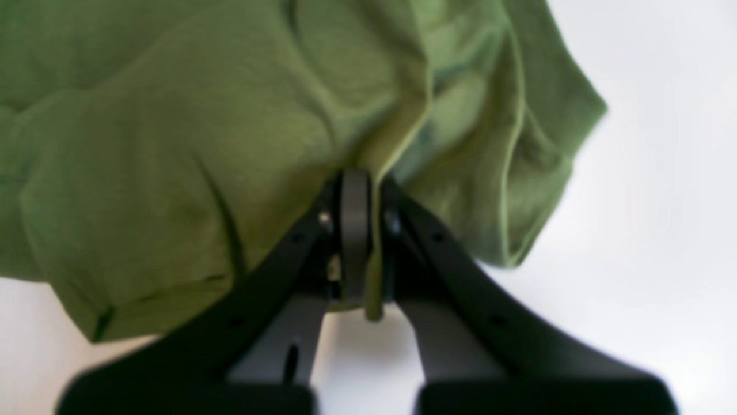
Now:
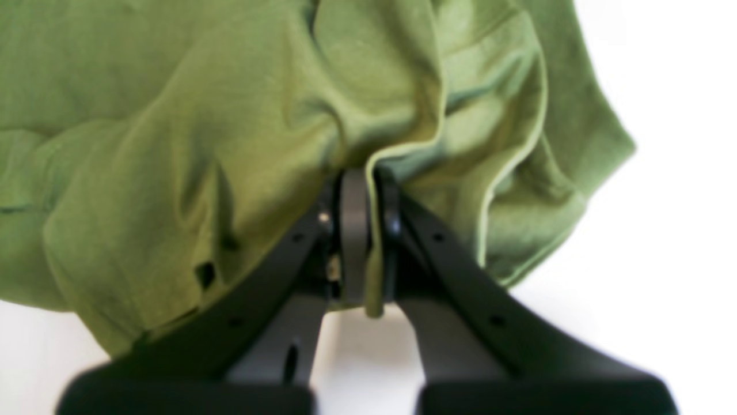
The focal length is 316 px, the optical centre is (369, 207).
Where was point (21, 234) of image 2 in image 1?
out of view
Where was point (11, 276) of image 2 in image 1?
out of view
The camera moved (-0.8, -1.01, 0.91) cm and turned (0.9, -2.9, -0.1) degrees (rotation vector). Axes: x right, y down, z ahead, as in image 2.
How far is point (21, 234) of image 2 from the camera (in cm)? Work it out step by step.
In image 1: out of view, so can't triangulate
Estimated depth ~ 13.2 cm
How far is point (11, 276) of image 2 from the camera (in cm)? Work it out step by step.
In image 1: out of view, so can't triangulate
Estimated depth ~ 13.3 cm
